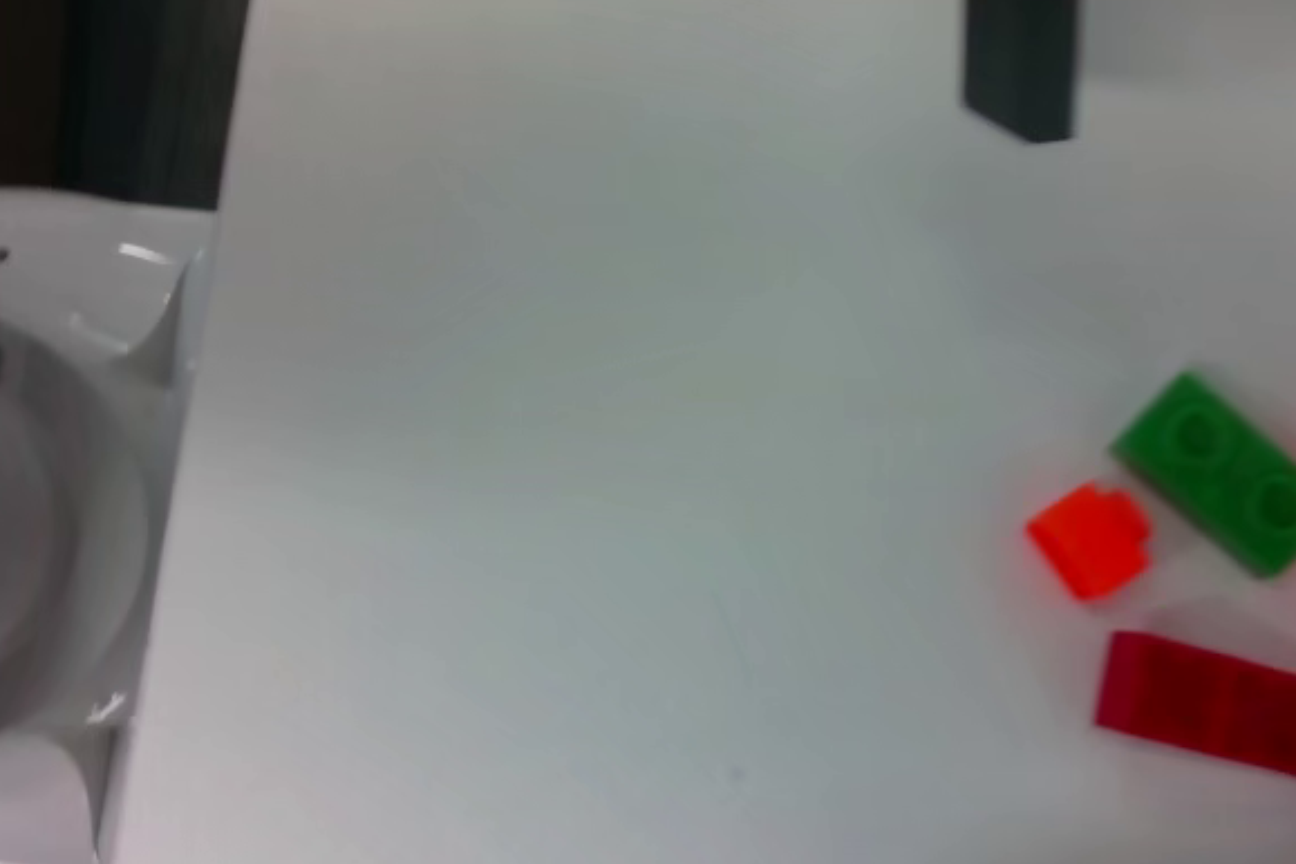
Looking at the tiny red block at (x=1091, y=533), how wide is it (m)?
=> 0.016 m
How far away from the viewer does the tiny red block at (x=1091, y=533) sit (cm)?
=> 20.7 cm
